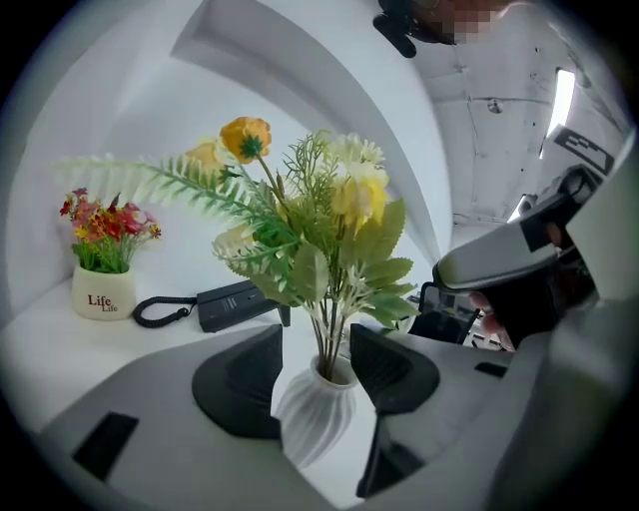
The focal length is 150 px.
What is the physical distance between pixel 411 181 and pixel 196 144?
91.6 cm

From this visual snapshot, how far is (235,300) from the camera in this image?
0.278 meters

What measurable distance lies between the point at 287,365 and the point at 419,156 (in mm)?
1088

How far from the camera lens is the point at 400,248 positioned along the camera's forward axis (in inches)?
42.56

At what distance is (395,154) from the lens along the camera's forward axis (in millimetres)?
557

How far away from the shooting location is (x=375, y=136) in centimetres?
50.1

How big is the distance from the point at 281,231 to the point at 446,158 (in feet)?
9.781

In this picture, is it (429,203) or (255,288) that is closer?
(255,288)

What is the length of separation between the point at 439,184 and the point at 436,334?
143.9cm

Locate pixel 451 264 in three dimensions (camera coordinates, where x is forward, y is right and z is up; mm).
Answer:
(76, 82, -7)

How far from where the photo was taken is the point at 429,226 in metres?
1.167

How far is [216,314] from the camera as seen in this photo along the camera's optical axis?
23.1cm

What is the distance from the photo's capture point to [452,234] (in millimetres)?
3600

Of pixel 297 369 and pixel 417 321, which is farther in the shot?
pixel 417 321

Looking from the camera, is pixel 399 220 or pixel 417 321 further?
pixel 417 321

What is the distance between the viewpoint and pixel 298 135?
38.6cm

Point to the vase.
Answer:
(311, 423)

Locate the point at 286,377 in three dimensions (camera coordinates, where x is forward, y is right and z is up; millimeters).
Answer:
(191, -52, -194)
